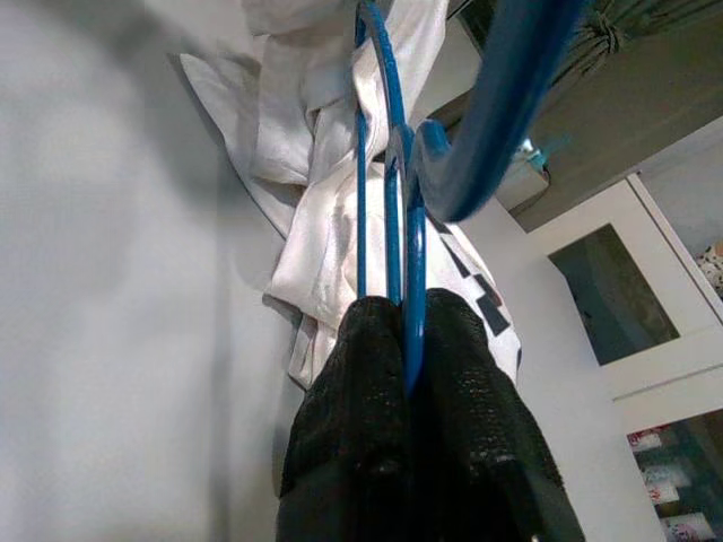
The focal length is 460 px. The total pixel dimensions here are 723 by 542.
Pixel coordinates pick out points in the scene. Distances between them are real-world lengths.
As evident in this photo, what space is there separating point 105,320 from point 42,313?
0.70 inches

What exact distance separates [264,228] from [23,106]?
0.106 metres

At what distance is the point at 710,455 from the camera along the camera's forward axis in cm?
81.3

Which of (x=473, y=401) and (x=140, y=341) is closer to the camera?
(x=473, y=401)

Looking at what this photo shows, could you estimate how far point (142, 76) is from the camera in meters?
0.217

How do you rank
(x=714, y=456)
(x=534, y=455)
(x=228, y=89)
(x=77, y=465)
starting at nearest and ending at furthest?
1. (x=534, y=455)
2. (x=77, y=465)
3. (x=228, y=89)
4. (x=714, y=456)

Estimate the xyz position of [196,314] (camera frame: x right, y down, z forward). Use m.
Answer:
(-0.064, 0.019, 0.174)

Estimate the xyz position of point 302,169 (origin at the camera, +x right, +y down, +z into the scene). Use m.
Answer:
(-0.030, -0.048, 0.226)

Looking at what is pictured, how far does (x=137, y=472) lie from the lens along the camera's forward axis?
0.132m

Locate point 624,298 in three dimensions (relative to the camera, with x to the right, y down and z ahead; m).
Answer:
(0.509, 0.064, 0.880)

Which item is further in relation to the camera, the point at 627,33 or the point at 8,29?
the point at 627,33

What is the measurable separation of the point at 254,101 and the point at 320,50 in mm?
71

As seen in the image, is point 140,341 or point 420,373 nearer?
point 420,373

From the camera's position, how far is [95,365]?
0.138 m

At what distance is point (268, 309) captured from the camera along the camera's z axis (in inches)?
8.02

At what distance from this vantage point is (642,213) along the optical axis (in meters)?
0.867

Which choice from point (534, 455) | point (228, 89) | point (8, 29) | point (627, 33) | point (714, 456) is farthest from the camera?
point (627, 33)

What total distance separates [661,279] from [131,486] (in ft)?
3.123

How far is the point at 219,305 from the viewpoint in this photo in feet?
0.607

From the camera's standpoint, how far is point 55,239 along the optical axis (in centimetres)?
14.9

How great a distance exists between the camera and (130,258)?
165 mm

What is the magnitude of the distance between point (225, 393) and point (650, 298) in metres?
0.912

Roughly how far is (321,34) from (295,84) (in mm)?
27
